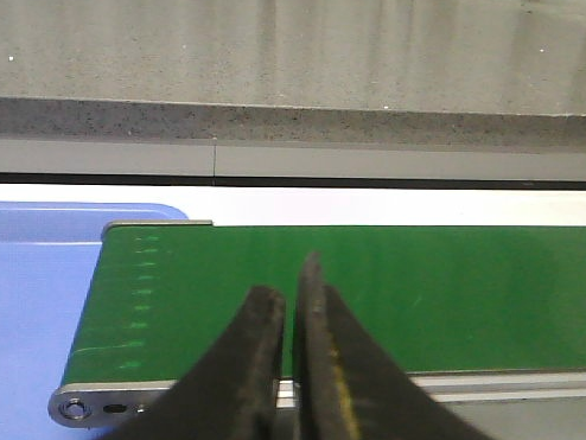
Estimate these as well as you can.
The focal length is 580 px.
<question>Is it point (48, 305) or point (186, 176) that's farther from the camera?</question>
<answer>point (186, 176)</answer>
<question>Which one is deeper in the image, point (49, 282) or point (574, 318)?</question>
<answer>point (49, 282)</answer>
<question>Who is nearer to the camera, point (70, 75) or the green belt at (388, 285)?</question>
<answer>green belt at (388, 285)</answer>
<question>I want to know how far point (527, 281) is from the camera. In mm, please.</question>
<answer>405</answer>
